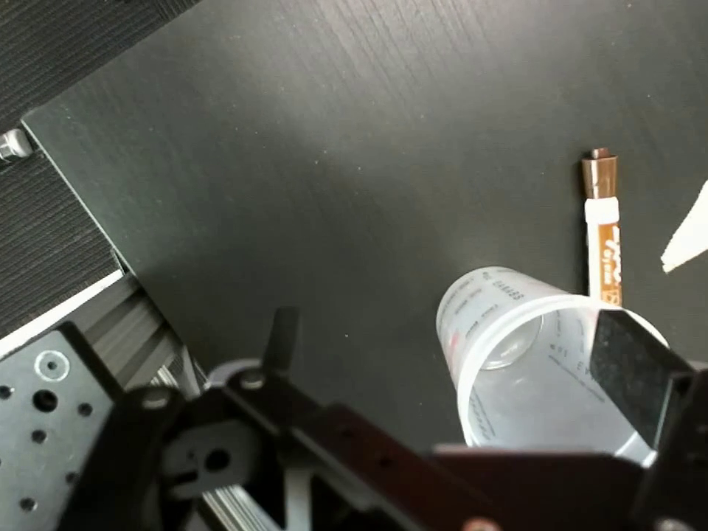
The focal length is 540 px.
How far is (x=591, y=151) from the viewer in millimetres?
317

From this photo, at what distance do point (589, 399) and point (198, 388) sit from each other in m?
0.223

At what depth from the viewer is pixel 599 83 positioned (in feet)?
1.011

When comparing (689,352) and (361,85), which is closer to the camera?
(361,85)

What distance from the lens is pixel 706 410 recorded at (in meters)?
0.100

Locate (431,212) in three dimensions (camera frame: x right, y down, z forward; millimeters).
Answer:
(45, -31, 319)

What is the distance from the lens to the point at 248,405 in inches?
4.21

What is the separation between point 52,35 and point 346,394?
36.45 inches

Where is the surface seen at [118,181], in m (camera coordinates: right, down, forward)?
(-0.131, -0.046, 0.298)

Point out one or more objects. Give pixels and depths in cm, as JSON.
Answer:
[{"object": "black table", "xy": [346, 184], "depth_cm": 31.0}, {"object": "cup", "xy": [526, 369], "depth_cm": 33.5}, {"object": "pale scrap", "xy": [704, 228], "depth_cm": 33.5}, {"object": "brown-capped marker", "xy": [602, 246], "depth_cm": 31.7}]

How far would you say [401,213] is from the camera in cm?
31.7

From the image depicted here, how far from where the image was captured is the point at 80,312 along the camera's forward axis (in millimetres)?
256

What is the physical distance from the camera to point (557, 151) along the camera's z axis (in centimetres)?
31.6

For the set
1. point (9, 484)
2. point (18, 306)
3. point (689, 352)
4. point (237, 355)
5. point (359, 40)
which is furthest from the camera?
point (18, 306)

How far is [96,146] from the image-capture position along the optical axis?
0.959 ft

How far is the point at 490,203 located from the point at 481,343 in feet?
0.386

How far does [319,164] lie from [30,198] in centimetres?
90.8

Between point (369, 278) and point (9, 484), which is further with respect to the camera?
point (369, 278)
